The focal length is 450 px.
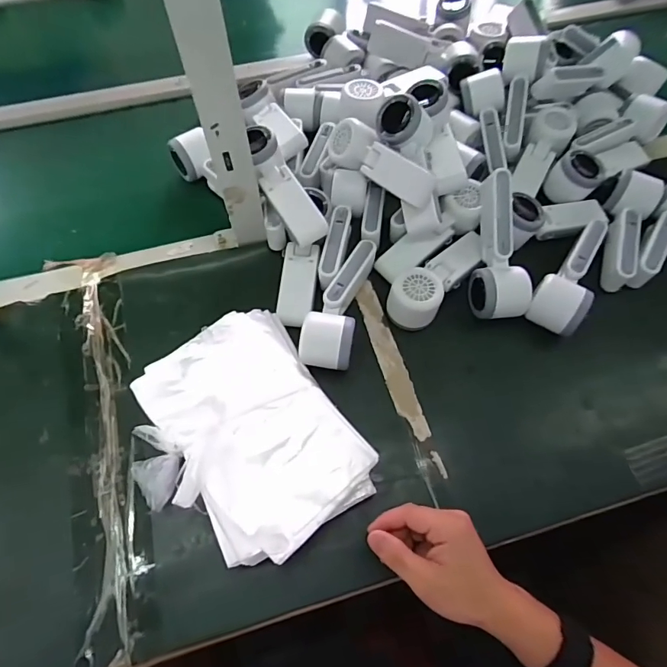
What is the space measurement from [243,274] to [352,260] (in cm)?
13.4

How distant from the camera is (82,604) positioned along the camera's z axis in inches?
16.15

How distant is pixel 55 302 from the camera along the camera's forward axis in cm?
54.8

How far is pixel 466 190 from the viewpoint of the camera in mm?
558

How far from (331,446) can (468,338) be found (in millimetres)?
272

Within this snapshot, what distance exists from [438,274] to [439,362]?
0.556 feet

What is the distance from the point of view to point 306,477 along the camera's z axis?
0.421 metres

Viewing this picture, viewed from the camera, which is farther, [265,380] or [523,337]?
[523,337]

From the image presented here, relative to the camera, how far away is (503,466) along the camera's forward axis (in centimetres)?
59.0

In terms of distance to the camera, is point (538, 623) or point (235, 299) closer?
point (538, 623)

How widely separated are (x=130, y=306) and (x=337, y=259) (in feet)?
0.818

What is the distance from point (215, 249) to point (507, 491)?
487 mm

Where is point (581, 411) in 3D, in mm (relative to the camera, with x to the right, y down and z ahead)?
(268, 84, 489)

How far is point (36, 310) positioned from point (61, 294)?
0.110 feet

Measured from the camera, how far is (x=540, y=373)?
0.524 m

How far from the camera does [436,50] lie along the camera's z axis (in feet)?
2.112

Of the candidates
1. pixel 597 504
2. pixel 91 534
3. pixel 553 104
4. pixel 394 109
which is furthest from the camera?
pixel 553 104

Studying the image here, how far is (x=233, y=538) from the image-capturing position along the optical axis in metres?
0.393

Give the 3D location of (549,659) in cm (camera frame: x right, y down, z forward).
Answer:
(16.6, 25.1, 34.9)

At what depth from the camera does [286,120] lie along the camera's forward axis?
1.992 ft

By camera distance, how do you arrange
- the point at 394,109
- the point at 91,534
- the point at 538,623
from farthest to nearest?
1. the point at 394,109
2. the point at 91,534
3. the point at 538,623

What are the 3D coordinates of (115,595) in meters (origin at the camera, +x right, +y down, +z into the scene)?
(-0.196, 0.236, 0.408)

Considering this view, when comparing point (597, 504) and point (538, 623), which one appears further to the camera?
point (597, 504)
